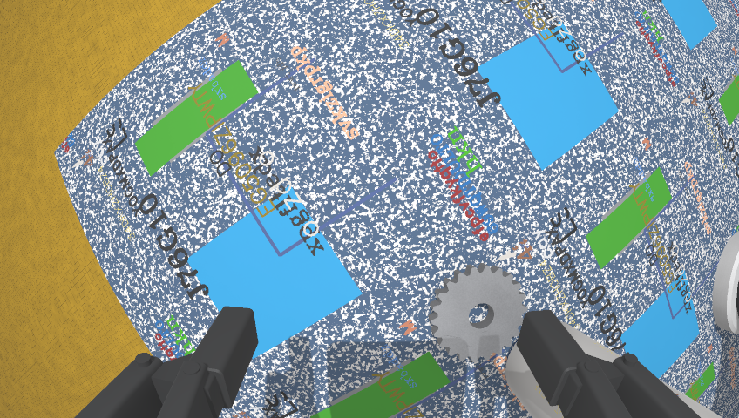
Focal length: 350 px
Can you tell how far the spot at pixel (487, 224) is from the camera?
It's roughly 18.5 centimetres from the lens.
Can you tell how far the spot at pixel (594, 298) is from the camera?
It's roughly 18.6 centimetres from the lens.
Can you tell how far the gear at (464, 299) is from the camera?
It's roughly 17.6 centimetres from the lens.
Can you tell how far the spot at pixel (434, 285) is from the camera?
It's roughly 18.5 centimetres from the lens.
Can you tell how far the spot at pixel (314, 293) is from the camera?
It's roughly 18.5 centimetres from the lens.
Can you tell how far the spot at pixel (512, 221) is from the camera?
It's roughly 18.5 centimetres from the lens.
